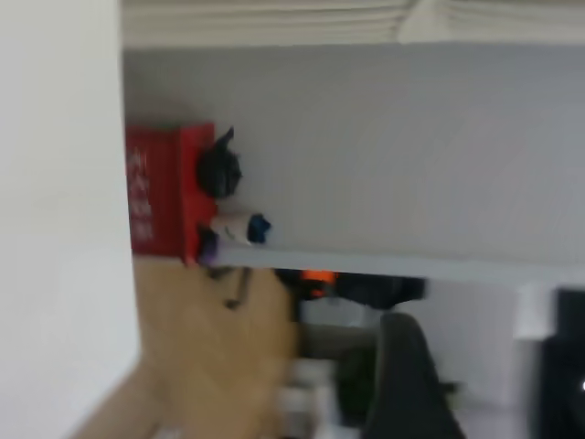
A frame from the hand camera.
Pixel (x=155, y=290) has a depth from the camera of 2.43 m.
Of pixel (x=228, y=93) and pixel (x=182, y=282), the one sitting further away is pixel (x=182, y=282).
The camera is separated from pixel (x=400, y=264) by 1.52 m.
